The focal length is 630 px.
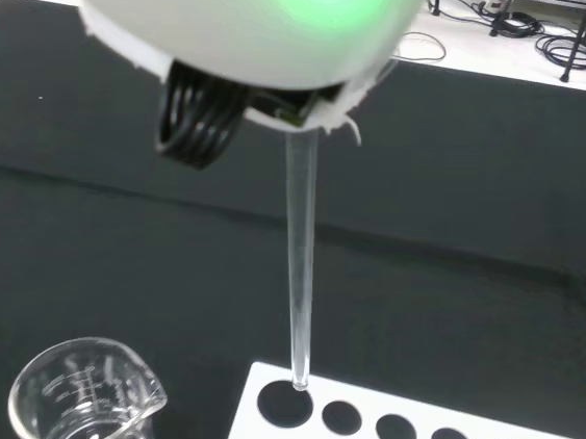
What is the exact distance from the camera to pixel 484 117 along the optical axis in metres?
0.723

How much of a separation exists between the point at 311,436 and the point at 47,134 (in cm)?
44.4

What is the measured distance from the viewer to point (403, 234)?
0.569m

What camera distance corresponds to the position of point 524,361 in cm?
47.9

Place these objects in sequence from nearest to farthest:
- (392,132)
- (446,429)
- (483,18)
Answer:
1. (446,429)
2. (392,132)
3. (483,18)

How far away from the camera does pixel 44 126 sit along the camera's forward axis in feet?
2.104

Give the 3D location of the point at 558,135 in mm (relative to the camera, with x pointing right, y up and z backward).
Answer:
(289, 91, -707)

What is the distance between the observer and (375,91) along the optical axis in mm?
747

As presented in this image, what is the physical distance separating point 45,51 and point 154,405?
0.562 m

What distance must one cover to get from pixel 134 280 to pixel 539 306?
0.326 meters

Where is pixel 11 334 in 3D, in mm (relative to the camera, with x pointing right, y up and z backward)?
(-202, -83, -457)

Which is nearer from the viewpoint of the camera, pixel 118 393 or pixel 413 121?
pixel 118 393

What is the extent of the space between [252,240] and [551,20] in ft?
8.168

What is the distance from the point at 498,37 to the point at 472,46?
0.454ft

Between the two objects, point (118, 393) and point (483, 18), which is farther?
point (483, 18)

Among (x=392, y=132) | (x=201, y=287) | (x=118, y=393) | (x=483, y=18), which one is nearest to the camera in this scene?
(x=118, y=393)

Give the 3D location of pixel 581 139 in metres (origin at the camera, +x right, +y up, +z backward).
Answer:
(0.313, 0.087, -0.706)

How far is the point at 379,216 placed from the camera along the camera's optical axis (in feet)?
1.917

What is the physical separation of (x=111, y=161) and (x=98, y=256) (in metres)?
0.126

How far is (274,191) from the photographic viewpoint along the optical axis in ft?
1.964

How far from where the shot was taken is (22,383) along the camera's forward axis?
1.063ft

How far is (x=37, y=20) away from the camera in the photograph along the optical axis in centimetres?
80.1

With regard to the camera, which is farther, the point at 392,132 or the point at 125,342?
the point at 392,132
